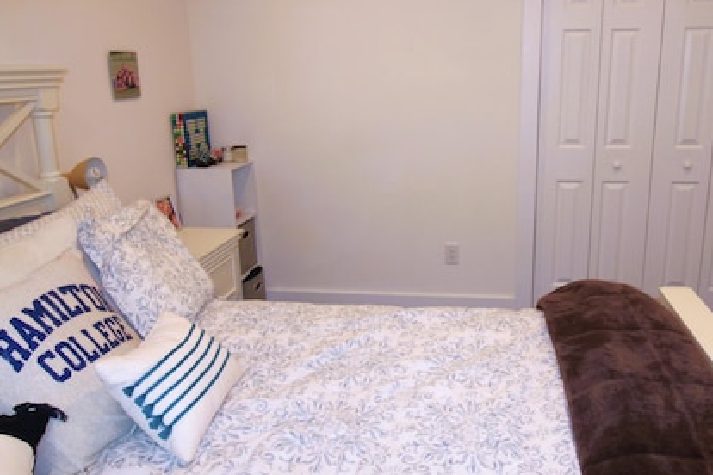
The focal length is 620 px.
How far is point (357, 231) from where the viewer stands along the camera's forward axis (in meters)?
3.51

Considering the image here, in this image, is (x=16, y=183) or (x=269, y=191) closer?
(x=16, y=183)

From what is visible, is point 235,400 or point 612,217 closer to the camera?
point 235,400

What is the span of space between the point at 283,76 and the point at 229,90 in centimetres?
31

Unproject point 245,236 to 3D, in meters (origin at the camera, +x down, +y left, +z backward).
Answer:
(-0.01, 0.59, -3.46)

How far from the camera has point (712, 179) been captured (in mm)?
3047

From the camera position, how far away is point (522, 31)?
9.95ft

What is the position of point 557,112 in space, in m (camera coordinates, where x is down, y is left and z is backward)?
(-0.65, -1.05, -3.13)

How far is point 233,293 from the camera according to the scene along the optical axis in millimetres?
2963

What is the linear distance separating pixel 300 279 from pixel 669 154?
7.03 feet

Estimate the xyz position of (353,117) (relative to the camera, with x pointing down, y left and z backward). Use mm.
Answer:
(-642, 7, -3343)

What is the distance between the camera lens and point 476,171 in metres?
3.27

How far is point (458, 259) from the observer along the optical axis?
3.43 metres

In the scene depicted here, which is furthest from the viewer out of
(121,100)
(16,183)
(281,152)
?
(281,152)

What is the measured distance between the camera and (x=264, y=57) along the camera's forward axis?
11.1 ft

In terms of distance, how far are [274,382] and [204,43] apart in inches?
93.8

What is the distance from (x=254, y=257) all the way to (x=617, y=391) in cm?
253

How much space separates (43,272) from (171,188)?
6.02 feet

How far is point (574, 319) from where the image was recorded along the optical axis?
1754mm

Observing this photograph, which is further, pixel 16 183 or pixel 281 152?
pixel 281 152

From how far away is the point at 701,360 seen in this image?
1.47m

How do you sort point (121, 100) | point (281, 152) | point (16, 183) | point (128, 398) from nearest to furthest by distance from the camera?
point (128, 398), point (16, 183), point (121, 100), point (281, 152)

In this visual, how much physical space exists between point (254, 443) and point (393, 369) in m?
0.42
